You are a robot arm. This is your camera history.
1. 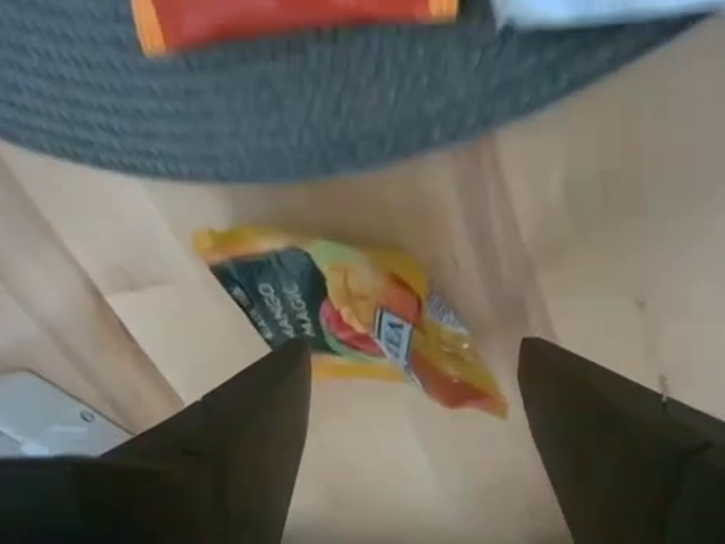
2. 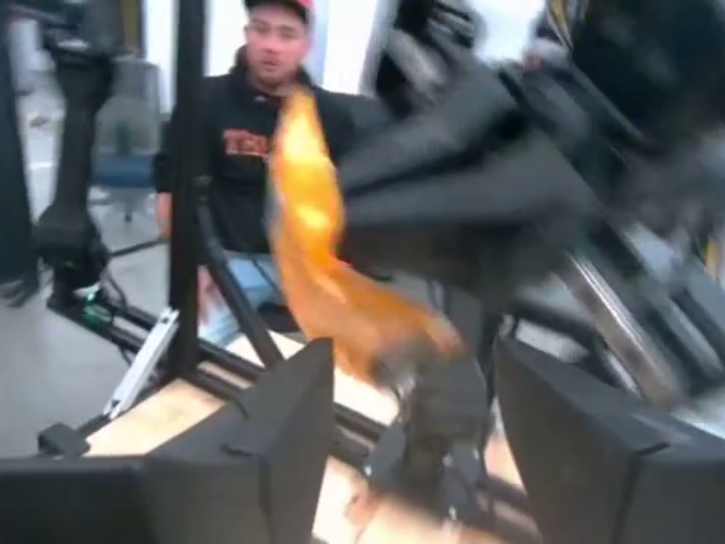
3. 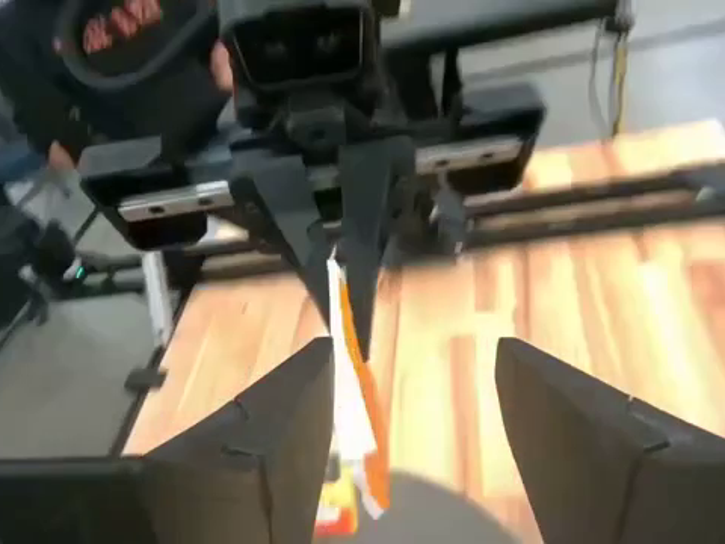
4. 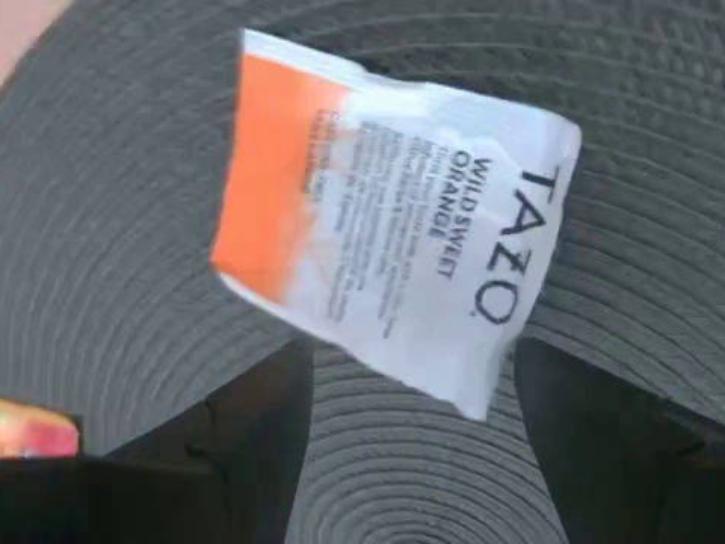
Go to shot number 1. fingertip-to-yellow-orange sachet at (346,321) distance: 0.024 meters
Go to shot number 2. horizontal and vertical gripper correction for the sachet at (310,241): left: 0.025 meters and up: 0.024 meters
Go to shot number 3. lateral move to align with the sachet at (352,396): left: 0.017 meters
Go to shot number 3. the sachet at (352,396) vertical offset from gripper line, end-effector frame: down: 0.026 meters
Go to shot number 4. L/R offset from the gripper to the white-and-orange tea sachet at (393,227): left: 0.006 meters
